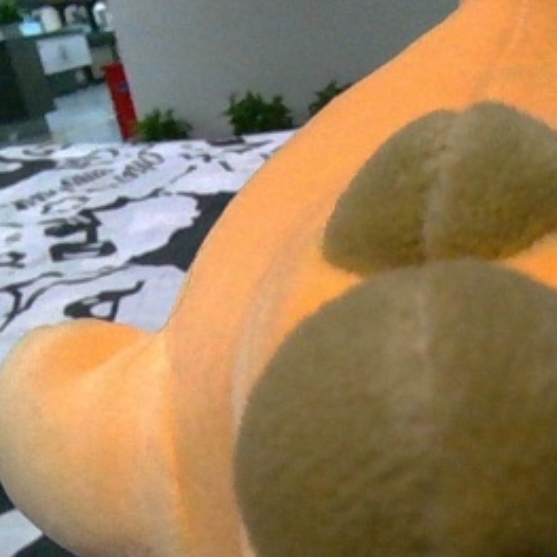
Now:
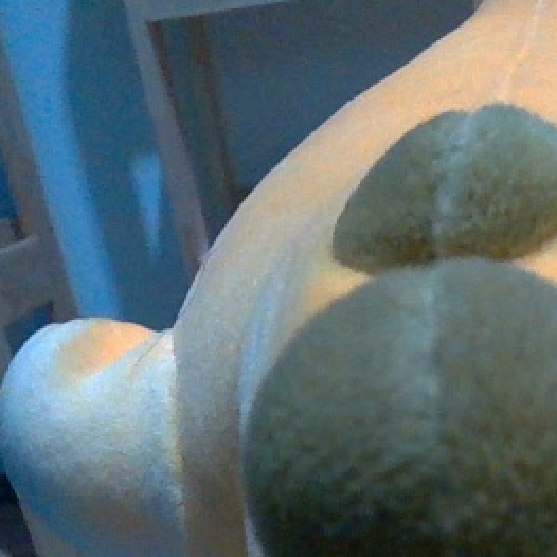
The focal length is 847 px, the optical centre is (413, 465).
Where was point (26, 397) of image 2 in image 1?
moved
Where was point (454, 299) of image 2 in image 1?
moved
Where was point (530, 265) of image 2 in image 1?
moved
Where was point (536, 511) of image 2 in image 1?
moved
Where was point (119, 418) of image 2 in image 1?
moved
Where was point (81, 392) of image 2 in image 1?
moved
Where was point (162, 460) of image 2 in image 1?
moved
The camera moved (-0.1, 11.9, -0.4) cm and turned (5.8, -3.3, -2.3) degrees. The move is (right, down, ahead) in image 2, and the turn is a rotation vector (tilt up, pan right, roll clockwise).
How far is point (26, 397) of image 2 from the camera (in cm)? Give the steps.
Same point in image 1: it moved, so can't triangulate
Depth ≈ 13.9 cm
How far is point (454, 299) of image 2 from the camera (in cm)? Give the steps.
Same point in image 1: it moved, so can't triangulate
Depth ≈ 6.0 cm
